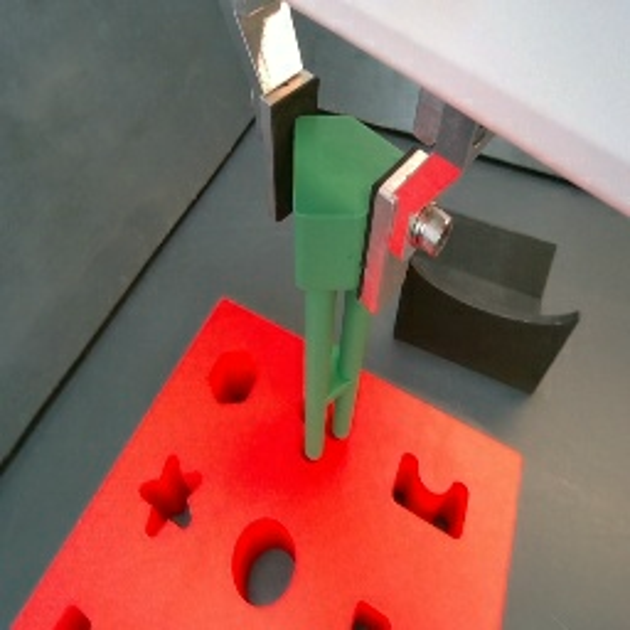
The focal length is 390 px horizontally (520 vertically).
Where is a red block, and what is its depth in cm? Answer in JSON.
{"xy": [404, 522], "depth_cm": 22.0}
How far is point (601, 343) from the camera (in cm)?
33.2
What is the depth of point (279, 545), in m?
0.249
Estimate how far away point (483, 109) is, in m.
0.068
